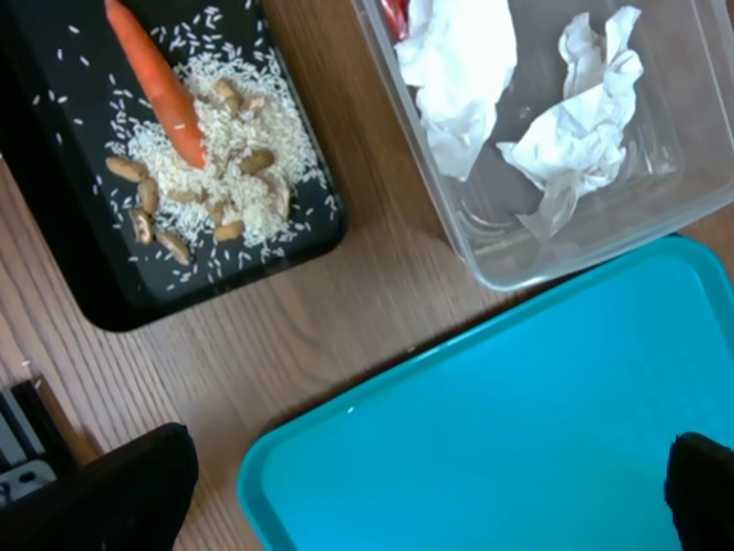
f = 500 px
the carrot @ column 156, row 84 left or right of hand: left
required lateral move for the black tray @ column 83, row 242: left
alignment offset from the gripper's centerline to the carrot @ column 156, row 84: left by 18.1 centimeters, up by 4.4 centimeters
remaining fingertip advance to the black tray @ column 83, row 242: 24.5 centimeters
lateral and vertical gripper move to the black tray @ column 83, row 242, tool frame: left by 24.3 centimeters, down by 5.6 centimeters
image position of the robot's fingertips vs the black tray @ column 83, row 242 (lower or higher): lower
